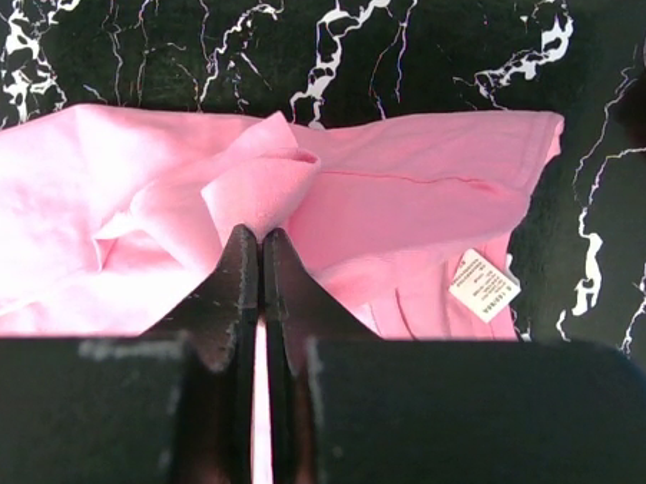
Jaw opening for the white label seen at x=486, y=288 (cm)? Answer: Around 4.0 cm
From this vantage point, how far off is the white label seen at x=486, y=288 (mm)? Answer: Around 352 mm
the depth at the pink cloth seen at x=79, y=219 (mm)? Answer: Around 401 mm
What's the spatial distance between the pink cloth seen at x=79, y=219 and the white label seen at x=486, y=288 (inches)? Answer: Around 11.0 in
